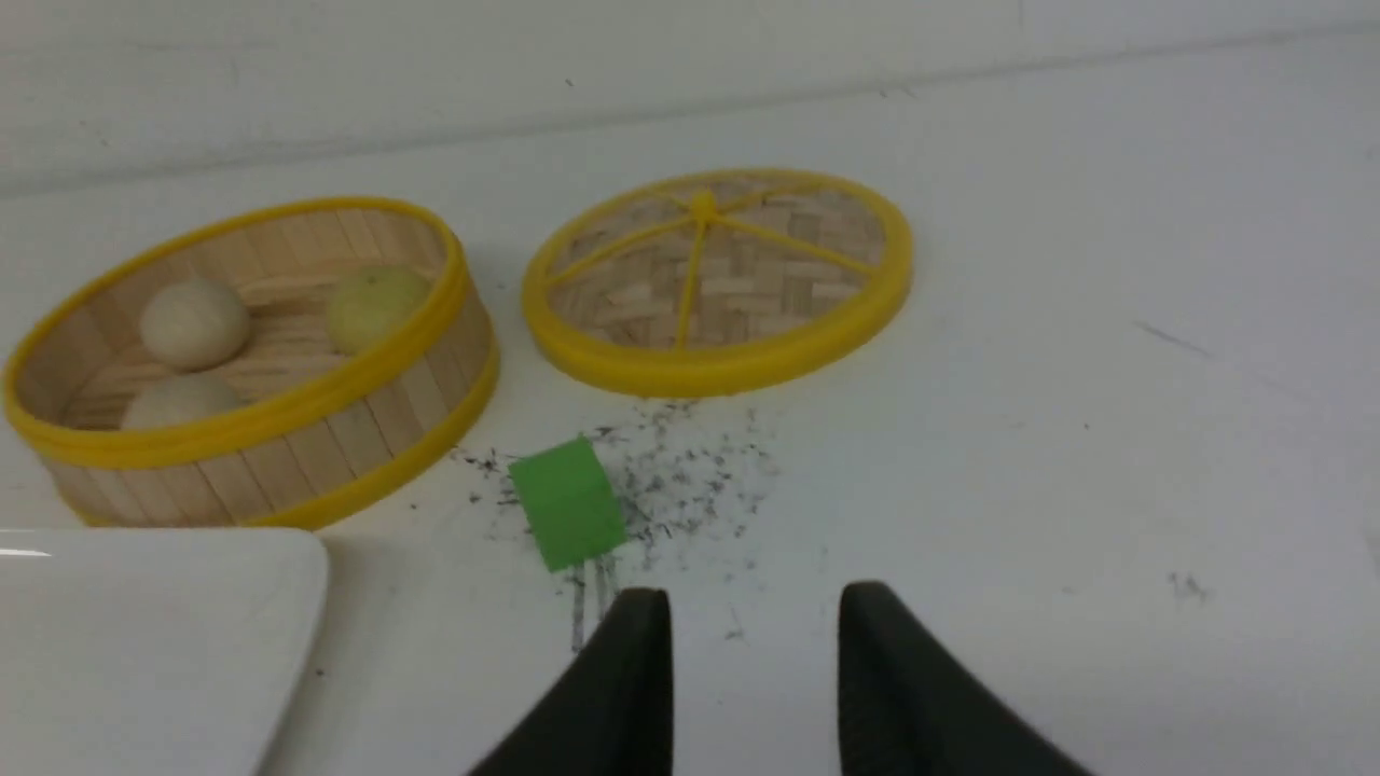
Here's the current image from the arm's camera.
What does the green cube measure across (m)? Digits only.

0.035

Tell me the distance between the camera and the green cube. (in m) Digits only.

0.389

